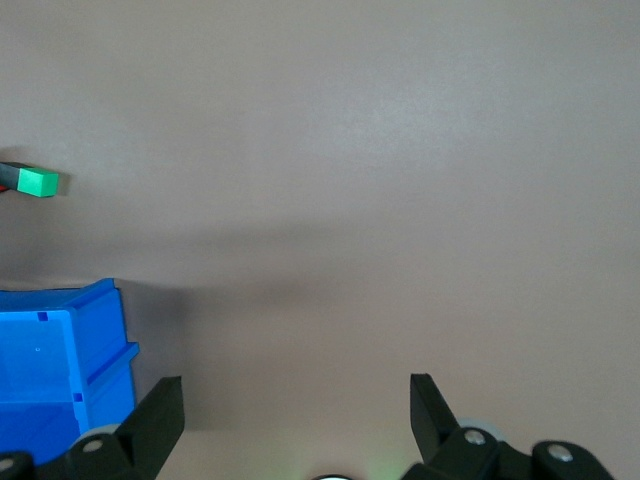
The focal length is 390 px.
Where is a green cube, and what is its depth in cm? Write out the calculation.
Location: (41, 182)
Edge pixels: (35, 196), (39, 169)
Size in the image = √((39 - 35)² + (196 - 169)²) = 27 px
Actual size ≈ 4.0 cm
Distance = focal length × actual size / size in the image = 390 × 4.0 / 27 = 57.8 cm
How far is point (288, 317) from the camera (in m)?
0.64
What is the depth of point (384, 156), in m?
0.58
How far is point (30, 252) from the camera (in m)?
0.64
